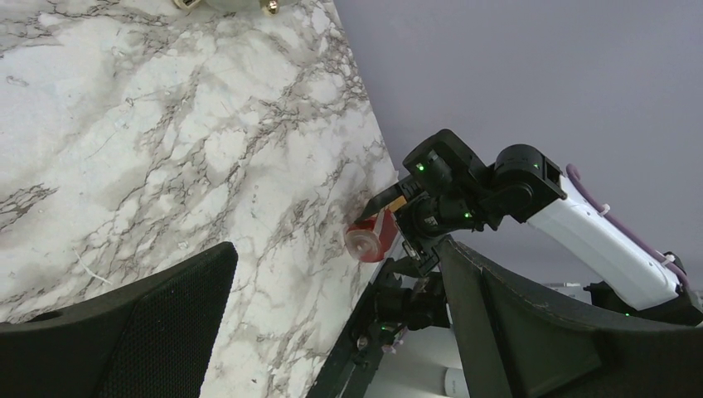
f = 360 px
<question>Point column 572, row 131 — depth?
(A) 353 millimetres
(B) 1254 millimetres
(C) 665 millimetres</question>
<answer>C</answer>
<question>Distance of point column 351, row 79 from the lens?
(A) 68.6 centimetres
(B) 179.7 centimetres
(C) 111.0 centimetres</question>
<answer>A</answer>
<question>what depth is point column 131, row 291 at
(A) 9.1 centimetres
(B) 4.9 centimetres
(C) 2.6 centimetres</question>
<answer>A</answer>
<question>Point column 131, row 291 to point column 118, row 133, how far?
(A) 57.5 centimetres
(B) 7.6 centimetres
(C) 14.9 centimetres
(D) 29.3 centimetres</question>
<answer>D</answer>
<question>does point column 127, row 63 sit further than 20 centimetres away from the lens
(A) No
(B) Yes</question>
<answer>B</answer>
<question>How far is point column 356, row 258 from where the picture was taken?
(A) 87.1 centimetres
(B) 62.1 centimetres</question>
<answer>B</answer>
